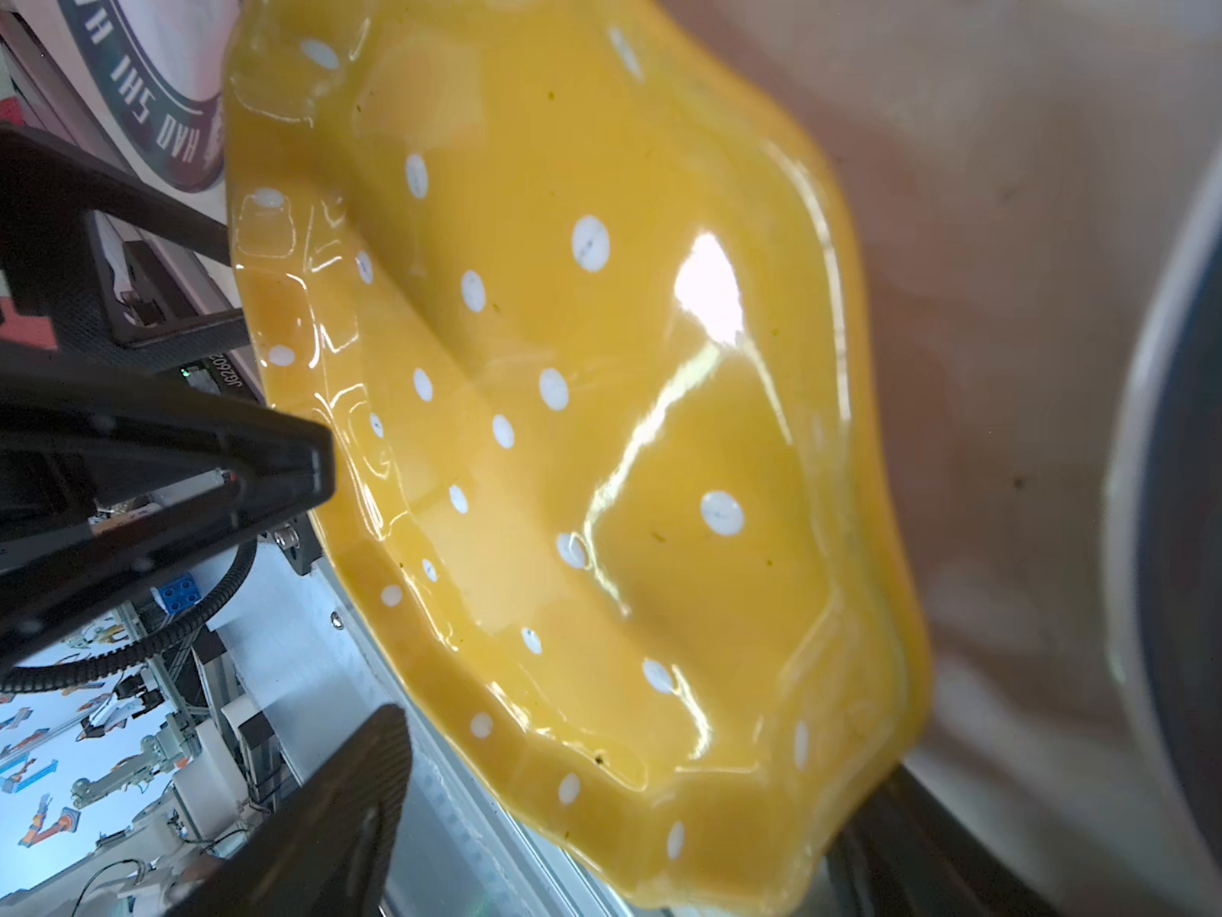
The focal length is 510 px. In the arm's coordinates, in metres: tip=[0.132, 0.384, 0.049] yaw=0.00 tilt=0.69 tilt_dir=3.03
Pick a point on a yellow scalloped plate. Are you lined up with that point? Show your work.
Yellow scalloped plate: at (580, 398)
Spot straight below the gripper: (668, 653)
Offset right in the image ≈ -0.021 m
Offset up in the image ≈ 0.051 m
Image right, in the arm's axes = (cos(yaw), sin(yaw)) = (cos(0.00), sin(0.00)) = (1.000, 0.000)
Image up, in the arm's axes = (-sin(yaw), cos(yaw)) = (0.000, 1.000)
Move = offset right × image right + offset up × image up = -0.021 × (1.000, 0.000) + 0.051 × (0.000, 1.000) = (-0.021, 0.051) m
Goal = tip + move = (0.132, 0.384) + (-0.021, 0.051) = (0.111, 0.435) m
Distance to move = √((-0.021)² + 0.051²) = 0.055 m
Lined up (within 0.02 m)? 0.055 ≥ 0.02, so no
